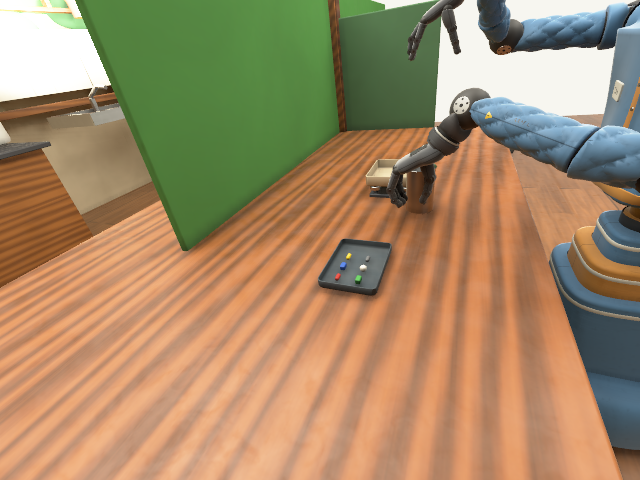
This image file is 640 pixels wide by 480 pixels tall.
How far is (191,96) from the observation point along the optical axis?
71.3 centimetres

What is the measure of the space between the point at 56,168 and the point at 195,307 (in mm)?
3580

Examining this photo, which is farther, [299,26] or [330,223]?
[299,26]

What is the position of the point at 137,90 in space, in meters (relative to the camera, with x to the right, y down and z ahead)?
(-0.353, -0.289, 0.593)

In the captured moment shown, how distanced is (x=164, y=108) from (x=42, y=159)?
2053 mm

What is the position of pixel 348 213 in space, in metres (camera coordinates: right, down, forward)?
(0.075, -0.070, 0.810)

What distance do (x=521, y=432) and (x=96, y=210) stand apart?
4.093 metres

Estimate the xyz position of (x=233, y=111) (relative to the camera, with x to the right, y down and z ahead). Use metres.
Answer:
(-0.239, -0.356, 0.850)

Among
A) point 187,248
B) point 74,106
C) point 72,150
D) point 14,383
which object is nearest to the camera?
point 14,383

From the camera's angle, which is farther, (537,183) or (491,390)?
(537,183)

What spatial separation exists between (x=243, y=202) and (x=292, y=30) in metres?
0.667

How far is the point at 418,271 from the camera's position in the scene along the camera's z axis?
0.572 metres

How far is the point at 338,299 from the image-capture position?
21.06 inches

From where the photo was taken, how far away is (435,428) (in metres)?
0.339

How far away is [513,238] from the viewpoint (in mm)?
622

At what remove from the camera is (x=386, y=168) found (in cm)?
96.6

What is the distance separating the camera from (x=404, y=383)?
38.9 centimetres

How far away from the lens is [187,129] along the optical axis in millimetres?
711

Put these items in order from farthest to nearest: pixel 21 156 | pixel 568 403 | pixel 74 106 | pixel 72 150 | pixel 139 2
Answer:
pixel 72 150, pixel 74 106, pixel 21 156, pixel 139 2, pixel 568 403

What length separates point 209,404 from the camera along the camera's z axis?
0.398m

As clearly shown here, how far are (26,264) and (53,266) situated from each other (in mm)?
1759

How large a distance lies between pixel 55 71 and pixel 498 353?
3.967 meters

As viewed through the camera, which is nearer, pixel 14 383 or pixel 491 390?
pixel 491 390
